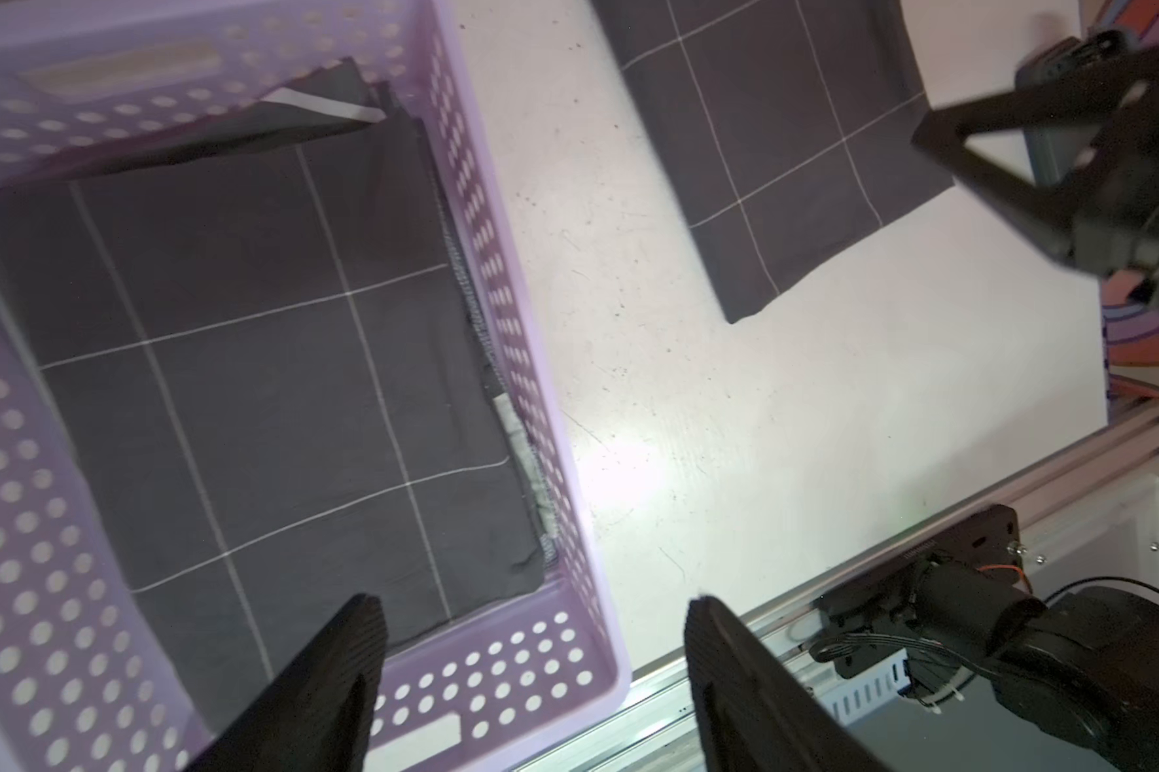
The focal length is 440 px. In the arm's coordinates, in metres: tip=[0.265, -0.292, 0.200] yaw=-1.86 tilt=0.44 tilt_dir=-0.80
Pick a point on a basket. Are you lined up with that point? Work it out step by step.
Basket: at (31, 78)
Spot straight below the gripper: (471, 451)
Error right in the image ≈ -0.161 m
Error up in the image ≈ 0.148 m
Image right, in the arm's axes = (cos(yaw), sin(yaw)) = (cos(-1.86), sin(-1.86)) = (-0.285, -0.958)
Image up, in the arm's axes = (-sin(yaw), cos(yaw)) = (0.958, -0.285)
Move = error right × image right + error up × image up = -0.161 × (-0.285, -0.958) + 0.148 × (0.958, -0.285) = (0.188, 0.112) m
New position = tip + move = (0.265, -0.292) + (0.188, 0.112) = (0.453, -0.180) m
Distance to move = √(0.188² + 0.112²) = 0.219 m
Lined up (within 0.02 m)? 0.219 ≥ 0.02, so no
